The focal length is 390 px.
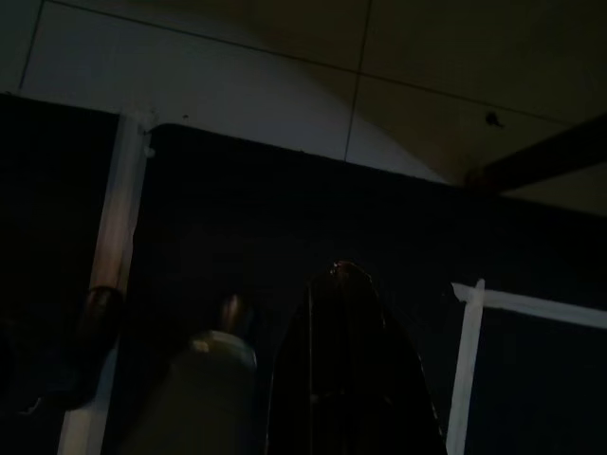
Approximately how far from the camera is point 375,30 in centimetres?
74.1

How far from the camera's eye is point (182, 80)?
67.2 cm

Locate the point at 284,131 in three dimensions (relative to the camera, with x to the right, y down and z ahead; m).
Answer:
(-0.037, -0.159, 0.686)

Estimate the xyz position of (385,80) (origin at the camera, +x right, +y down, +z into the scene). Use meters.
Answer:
(0.154, -0.266, 0.729)

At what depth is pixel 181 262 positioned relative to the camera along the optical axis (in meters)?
0.632

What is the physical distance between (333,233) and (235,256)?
17.2 centimetres

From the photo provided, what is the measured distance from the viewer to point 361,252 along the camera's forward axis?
675 mm

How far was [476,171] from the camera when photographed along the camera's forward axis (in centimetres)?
70.3

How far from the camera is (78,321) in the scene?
1.886ft

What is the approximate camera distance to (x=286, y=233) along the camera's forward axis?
2.166 feet

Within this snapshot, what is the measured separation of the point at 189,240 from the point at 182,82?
277 mm

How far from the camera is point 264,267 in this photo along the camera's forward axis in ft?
2.123

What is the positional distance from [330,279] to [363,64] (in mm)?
715

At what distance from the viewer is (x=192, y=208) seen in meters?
0.643

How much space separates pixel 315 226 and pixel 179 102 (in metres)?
0.318

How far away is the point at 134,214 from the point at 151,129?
14.8 centimetres

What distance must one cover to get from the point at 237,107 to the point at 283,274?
0.304 meters

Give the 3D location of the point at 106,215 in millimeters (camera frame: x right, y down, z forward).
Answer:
(-324, -7, 625)
